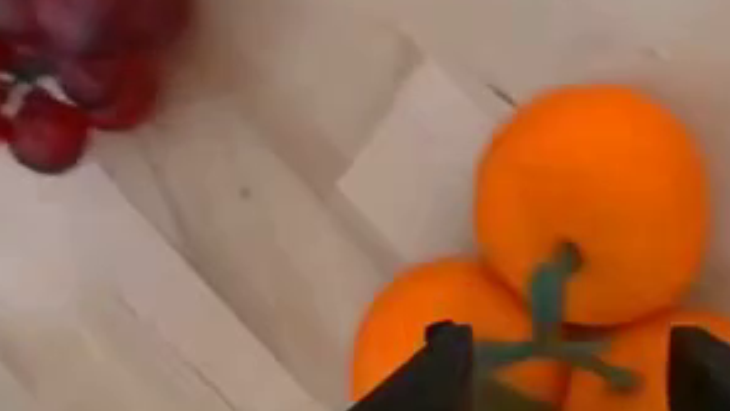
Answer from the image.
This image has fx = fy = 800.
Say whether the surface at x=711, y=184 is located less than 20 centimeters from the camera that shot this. yes
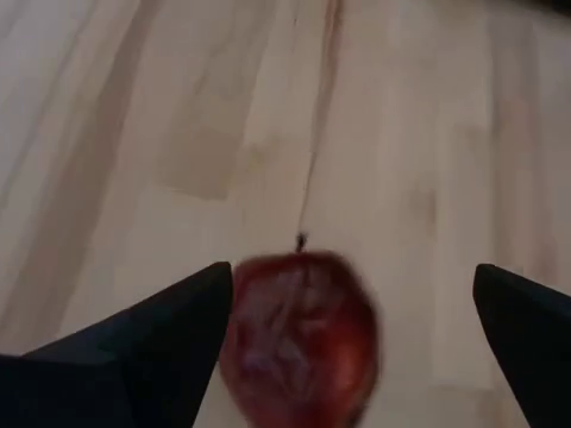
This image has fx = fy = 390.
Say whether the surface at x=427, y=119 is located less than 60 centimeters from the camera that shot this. yes
